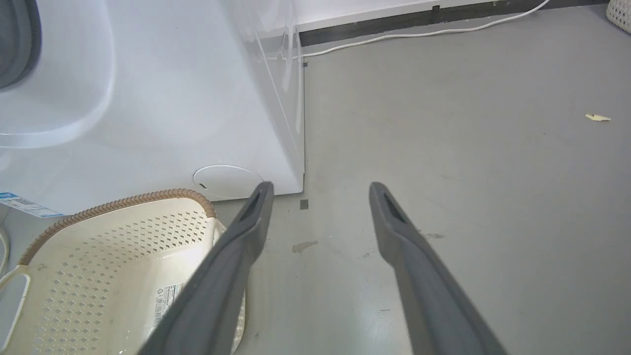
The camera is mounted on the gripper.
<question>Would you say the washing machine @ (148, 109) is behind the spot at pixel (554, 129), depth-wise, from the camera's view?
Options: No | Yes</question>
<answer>No</answer>
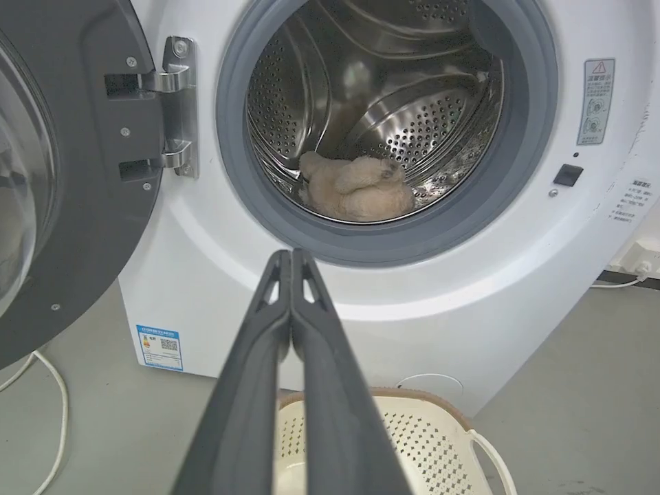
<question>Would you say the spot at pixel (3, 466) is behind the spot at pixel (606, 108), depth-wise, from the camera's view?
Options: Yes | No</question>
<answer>Yes</answer>
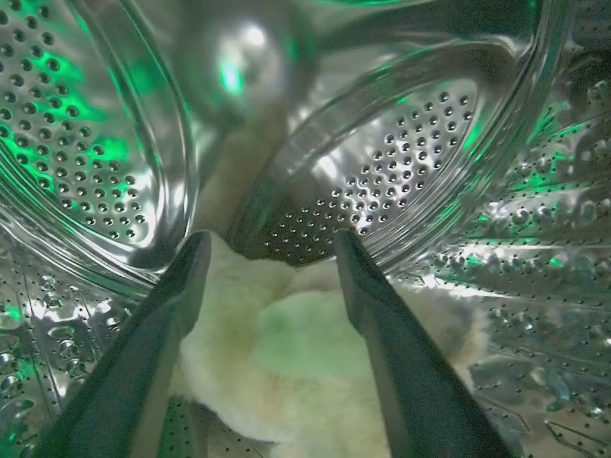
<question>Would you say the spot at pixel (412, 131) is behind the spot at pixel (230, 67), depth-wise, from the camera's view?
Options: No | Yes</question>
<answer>Yes</answer>
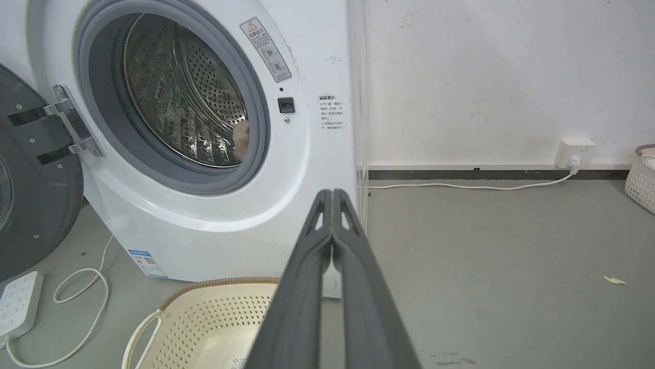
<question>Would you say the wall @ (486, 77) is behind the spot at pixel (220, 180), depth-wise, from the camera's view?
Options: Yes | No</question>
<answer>Yes</answer>
